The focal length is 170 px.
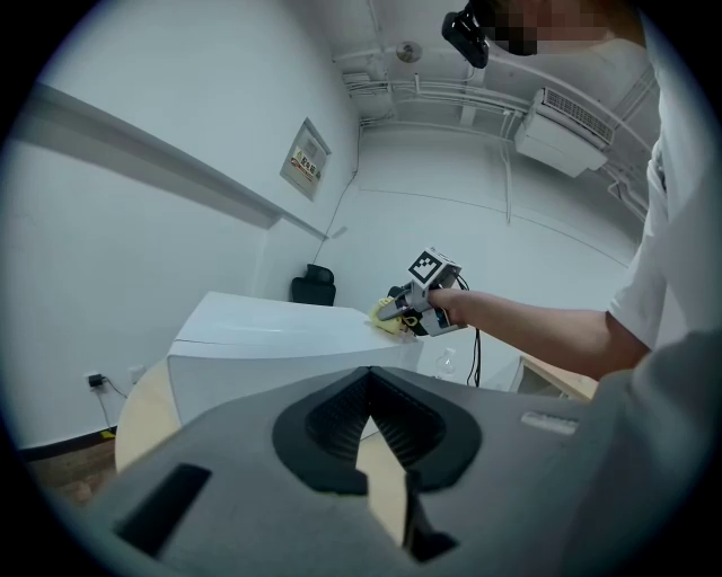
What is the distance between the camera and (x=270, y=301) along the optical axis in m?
0.42

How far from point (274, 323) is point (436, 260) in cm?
31.9

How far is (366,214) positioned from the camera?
1769mm

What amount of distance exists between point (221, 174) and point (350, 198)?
1366mm

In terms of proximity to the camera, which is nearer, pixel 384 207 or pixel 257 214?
pixel 257 214

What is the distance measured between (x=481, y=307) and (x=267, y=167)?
127.6cm

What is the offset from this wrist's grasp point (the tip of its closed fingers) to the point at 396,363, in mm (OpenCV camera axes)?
(58, 107, 228)

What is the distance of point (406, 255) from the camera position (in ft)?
5.40

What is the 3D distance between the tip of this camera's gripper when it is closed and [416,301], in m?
0.22

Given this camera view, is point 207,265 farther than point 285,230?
No

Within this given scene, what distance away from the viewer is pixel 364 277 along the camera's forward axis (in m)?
1.75

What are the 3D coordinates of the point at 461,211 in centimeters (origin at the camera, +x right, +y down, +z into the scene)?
(98.6, -77.5, 151.7)

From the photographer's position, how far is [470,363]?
139.5 centimetres

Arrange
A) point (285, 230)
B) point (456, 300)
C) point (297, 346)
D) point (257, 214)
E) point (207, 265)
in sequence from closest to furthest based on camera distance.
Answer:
1. point (297, 346)
2. point (456, 300)
3. point (207, 265)
4. point (257, 214)
5. point (285, 230)

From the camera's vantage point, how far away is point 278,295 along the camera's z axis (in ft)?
4.38

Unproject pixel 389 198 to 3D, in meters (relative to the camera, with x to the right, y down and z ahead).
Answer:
(0.268, -0.954, 1.708)

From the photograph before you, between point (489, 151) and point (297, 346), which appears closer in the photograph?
point (297, 346)

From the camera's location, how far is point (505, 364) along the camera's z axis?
4.301 feet

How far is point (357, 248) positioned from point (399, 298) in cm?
149.8

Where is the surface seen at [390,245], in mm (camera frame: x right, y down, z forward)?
(264, -429, 1690)

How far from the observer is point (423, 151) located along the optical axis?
1613mm

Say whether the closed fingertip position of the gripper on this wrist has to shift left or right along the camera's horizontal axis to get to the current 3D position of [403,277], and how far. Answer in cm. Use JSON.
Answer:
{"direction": "right", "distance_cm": 36.9}

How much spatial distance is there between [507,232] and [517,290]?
59.0cm

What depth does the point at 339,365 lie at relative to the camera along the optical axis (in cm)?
24.3

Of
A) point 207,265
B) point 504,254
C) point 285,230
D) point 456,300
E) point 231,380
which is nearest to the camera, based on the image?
point 231,380

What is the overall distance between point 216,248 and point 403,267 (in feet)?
5.00

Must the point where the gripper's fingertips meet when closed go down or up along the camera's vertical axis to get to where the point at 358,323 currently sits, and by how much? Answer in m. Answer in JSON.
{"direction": "down", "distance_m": 0.041}
